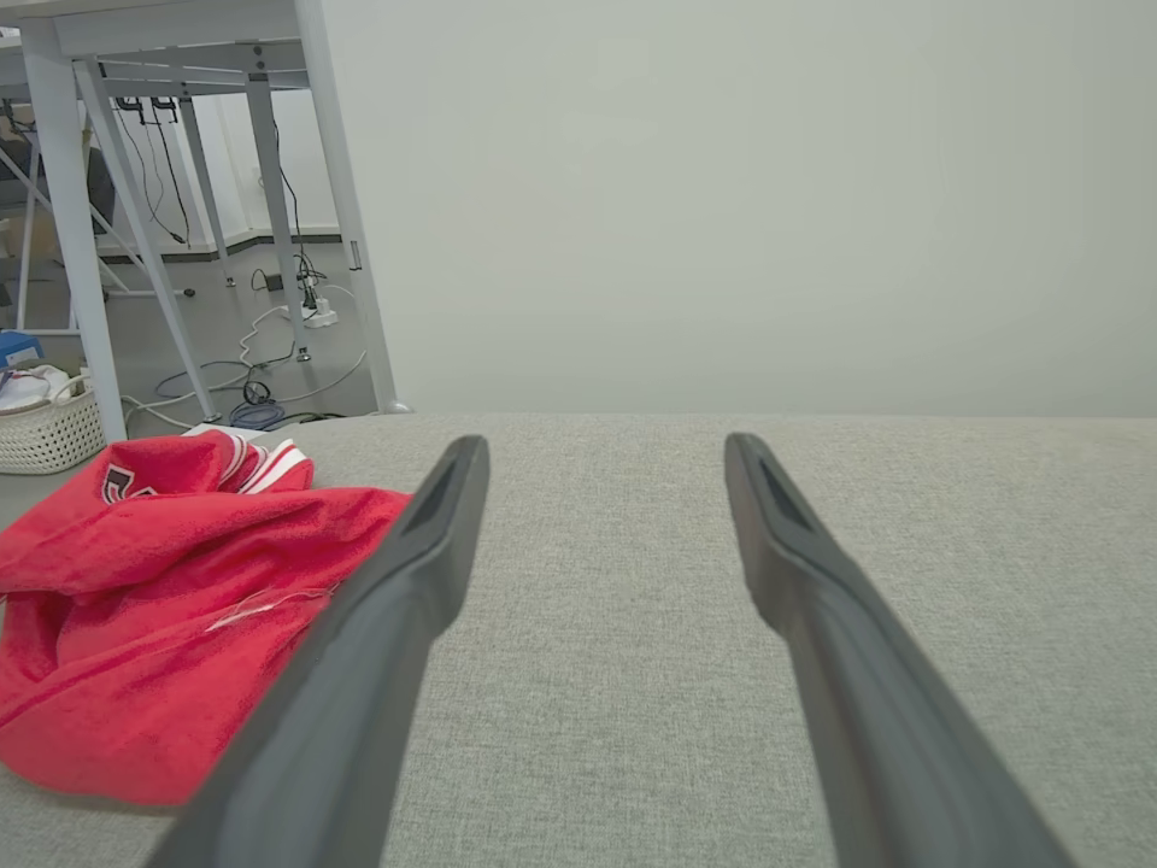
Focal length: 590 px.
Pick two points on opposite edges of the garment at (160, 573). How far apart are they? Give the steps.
Real size: about 20.5 cm
Edges: (14, 771), (256, 445)
Apparent size = sqrt((256 - 14)^2 + (771 - 445)^2) = 406 px
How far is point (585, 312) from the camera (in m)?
0.701
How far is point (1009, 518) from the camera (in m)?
0.332
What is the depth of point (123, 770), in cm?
20.2
